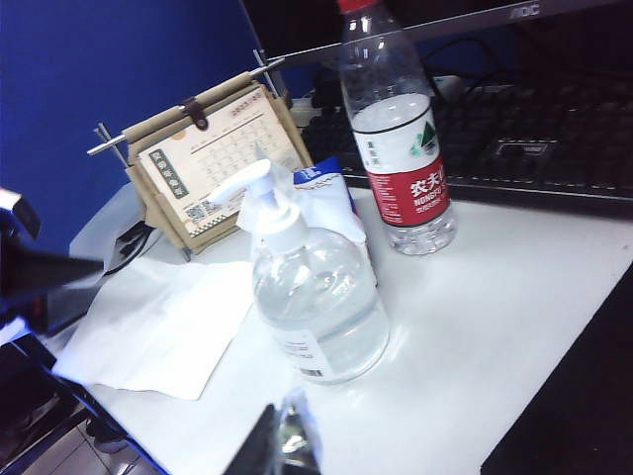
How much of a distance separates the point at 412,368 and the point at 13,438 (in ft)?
4.687

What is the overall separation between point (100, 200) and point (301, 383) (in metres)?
0.497

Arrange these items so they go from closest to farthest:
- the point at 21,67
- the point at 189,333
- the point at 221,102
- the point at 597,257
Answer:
the point at 597,257 < the point at 189,333 < the point at 221,102 < the point at 21,67

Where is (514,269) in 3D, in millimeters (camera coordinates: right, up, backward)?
(152, -27, -357)

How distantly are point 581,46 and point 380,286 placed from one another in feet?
1.027

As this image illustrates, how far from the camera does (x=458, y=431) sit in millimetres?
272

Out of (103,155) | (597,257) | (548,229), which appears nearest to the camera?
(597,257)

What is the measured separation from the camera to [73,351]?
0.479 meters

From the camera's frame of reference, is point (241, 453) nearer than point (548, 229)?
Yes

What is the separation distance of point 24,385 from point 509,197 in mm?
1067

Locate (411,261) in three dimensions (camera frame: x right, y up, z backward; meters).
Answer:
(0.081, -0.023, -0.406)

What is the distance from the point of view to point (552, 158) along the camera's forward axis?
38.4 cm

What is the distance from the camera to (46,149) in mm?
622

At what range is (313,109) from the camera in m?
0.733

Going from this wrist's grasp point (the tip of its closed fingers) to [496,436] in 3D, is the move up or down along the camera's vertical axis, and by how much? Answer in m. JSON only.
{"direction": "down", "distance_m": 0.079}

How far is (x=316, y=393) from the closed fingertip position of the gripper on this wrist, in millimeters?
246

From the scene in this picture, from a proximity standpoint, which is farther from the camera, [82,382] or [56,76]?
[56,76]

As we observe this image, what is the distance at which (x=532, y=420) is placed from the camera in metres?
0.262

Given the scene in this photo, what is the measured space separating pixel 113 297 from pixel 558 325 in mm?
471

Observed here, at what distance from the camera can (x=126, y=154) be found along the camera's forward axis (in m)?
0.534

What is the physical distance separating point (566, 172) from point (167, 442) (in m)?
0.379

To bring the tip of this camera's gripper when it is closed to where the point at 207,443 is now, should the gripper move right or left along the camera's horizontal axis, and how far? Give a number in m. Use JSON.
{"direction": "left", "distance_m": 0.075}

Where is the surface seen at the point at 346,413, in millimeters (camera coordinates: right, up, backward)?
(17, -121, -308)

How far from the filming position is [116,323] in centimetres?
49.3

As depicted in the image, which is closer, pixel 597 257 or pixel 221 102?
pixel 597 257

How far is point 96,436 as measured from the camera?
1.343m

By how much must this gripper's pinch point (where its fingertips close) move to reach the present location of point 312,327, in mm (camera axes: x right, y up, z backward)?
(2, -23, -200)
